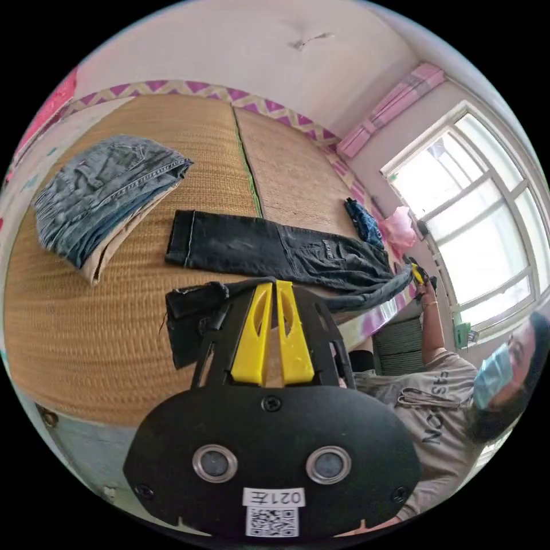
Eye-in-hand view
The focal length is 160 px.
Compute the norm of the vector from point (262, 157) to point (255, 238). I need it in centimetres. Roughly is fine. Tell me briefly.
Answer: The vector from point (262, 157) to point (255, 238) has a length of 69 centimetres.
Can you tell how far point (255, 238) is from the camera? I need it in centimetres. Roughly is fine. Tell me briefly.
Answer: Looking through the camera, point (255, 238) is about 55 centimetres away.
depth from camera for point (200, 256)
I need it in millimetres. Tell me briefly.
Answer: Looking through the camera, point (200, 256) is about 417 millimetres away.
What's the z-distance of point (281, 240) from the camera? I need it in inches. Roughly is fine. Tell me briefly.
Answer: From the lens, point (281, 240) is about 24 inches away.
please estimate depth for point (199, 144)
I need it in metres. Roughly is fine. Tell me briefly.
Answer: Looking through the camera, point (199, 144) is about 0.60 metres away.
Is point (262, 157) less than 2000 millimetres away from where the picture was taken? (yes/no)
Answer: Yes
